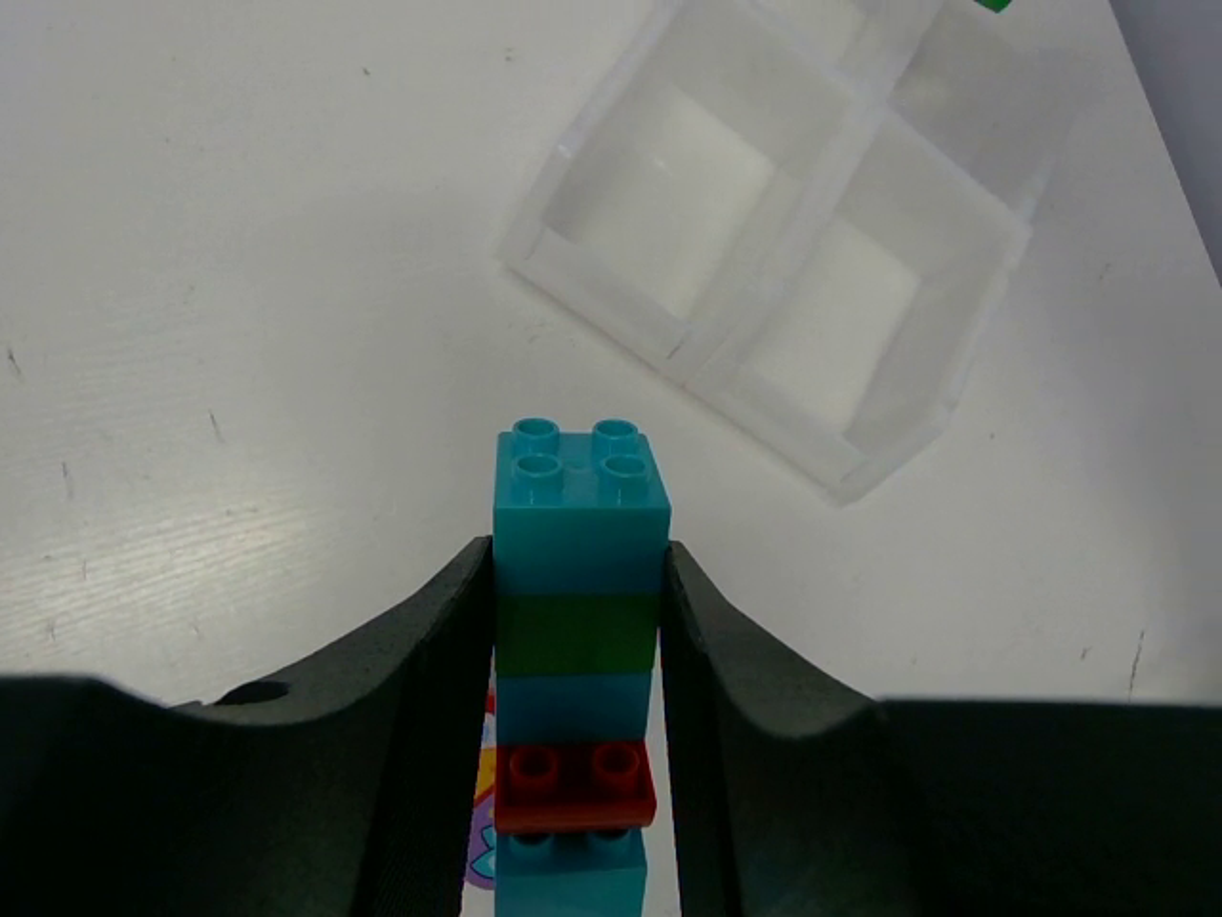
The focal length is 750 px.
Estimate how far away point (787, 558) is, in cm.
43.4
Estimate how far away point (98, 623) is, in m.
0.326
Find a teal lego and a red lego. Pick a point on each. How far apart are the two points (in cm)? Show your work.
Teal lego: pixel (583, 507), depth: about 13.1 cm
Red lego: pixel (554, 788), depth: about 14.5 cm
Gap across the image: about 5.6 cm
Depth gap = 14.5 - 13.1 = 1.4 cm
Total distance = sqrt(gap across the image^2 + depth gap^2) = sqrt(5.6^2 + 1.4^2) = 5.8 cm
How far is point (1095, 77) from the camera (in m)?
0.581
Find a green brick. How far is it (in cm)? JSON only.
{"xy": [548, 635], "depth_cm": 14.2}
